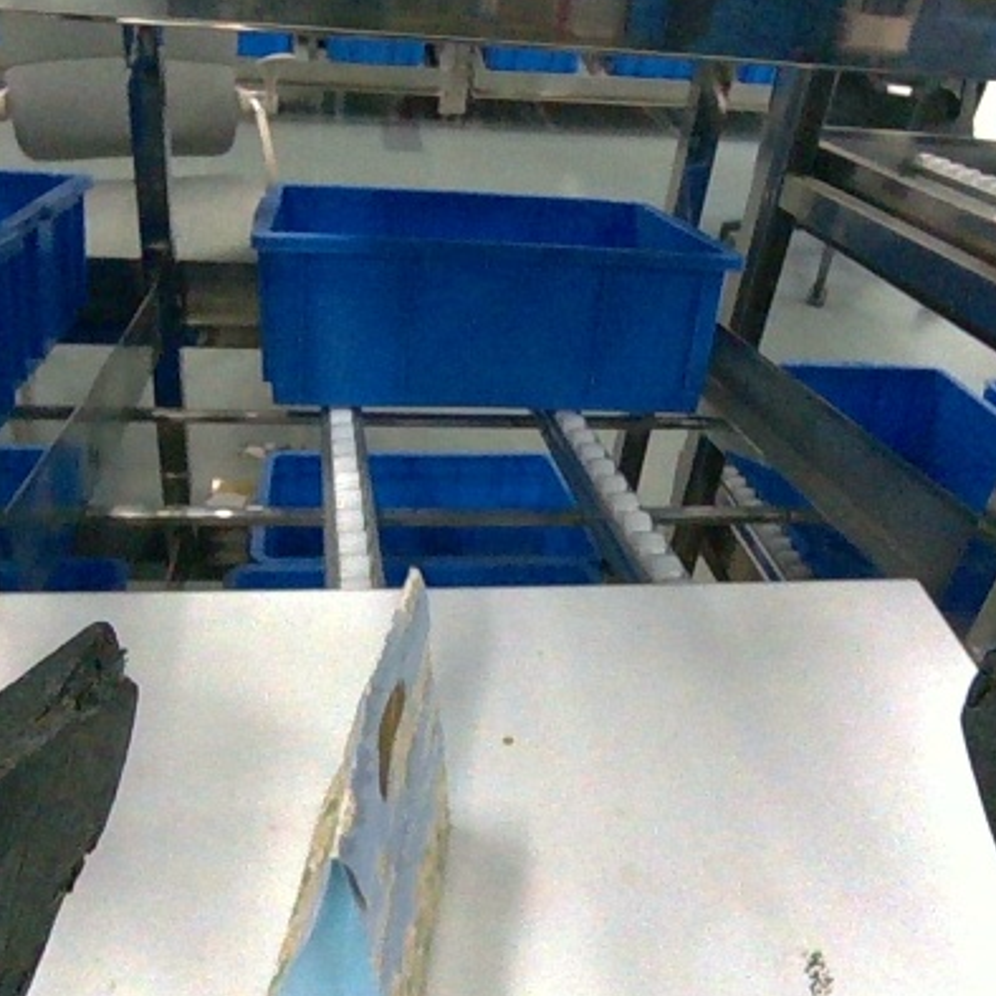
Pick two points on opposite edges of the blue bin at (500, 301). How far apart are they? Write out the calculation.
Physical span: about 45.3 cm
Edge pixels: (261, 293), (716, 309)
Span in the image = sqrt((716 - 261)^2 + (309 - 293)^2) = 455 px
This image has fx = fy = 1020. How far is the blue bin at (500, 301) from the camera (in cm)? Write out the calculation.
Distance from the camera = focal length * physical span / span in the image = 1020 * 45.3 / 455 = 101.6 cm
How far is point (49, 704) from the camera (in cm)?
8.4
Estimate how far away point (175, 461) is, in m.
1.37
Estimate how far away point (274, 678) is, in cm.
52.7
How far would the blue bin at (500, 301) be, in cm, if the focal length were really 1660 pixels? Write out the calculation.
Distance from the camera = focal length * physical span / span in the image = 1660 * 45.3 / 455 = 165.3 cm
